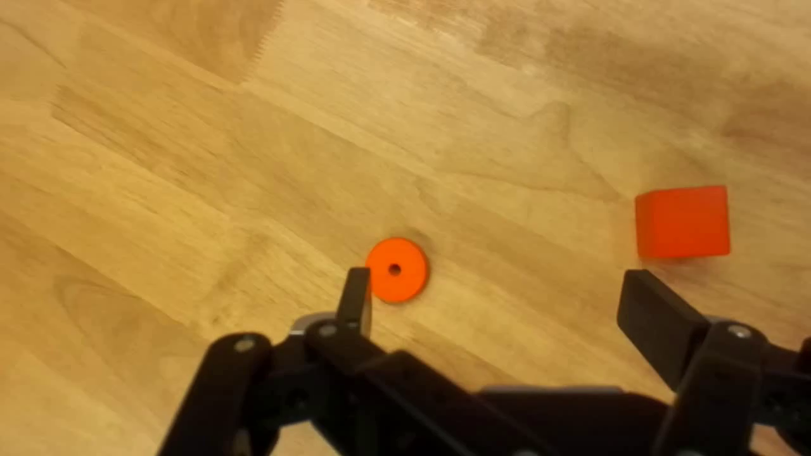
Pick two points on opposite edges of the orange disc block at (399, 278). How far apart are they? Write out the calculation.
Actual size: about 3.8 cm
Opposite edges: (390, 237), (405, 302)
Size in pixels = sqrt((405 - 390)^2 + (302 - 237)^2) = 67 px
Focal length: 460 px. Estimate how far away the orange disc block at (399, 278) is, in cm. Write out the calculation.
Depth = focal length * actual size / size in pixels = 460 * 3.8 / 67 = 26.1 cm
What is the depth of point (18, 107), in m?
0.33
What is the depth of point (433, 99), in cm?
27.3
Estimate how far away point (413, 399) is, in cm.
8.4
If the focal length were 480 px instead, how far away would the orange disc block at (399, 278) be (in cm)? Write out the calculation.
Depth = focal length * actual size / size in pixels = 480 * 3.8 / 67 = 27.2 cm
